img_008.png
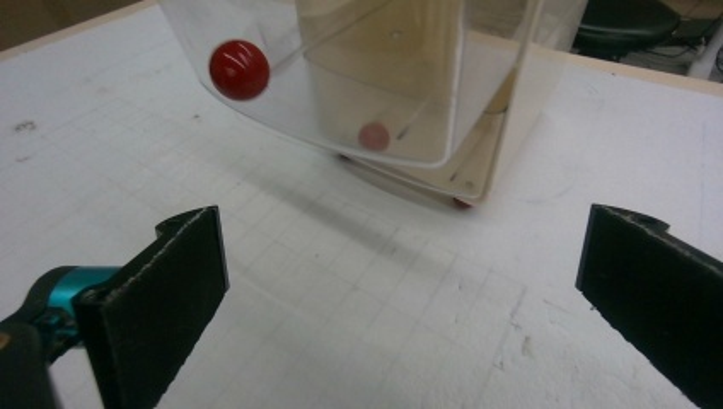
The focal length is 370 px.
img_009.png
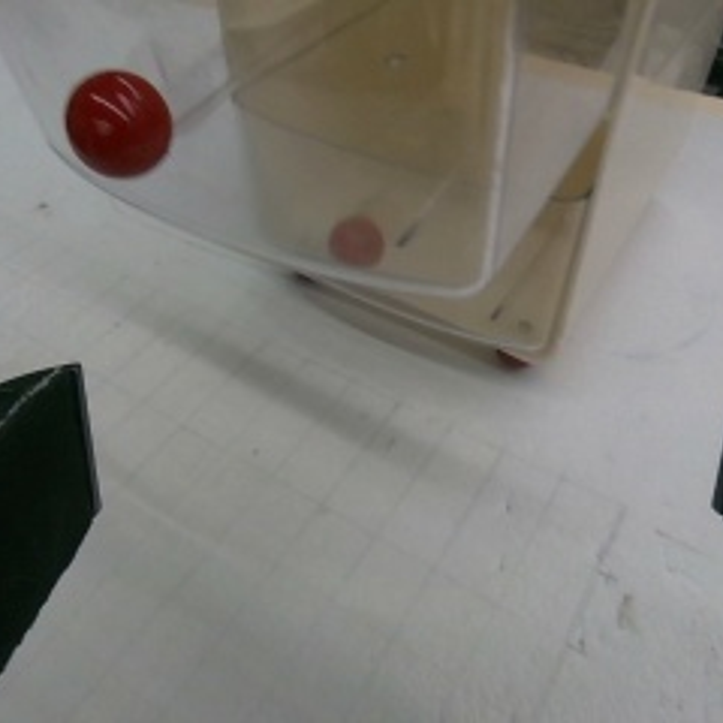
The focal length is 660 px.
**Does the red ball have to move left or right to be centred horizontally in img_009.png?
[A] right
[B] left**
A

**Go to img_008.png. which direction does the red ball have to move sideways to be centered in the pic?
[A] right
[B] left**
A

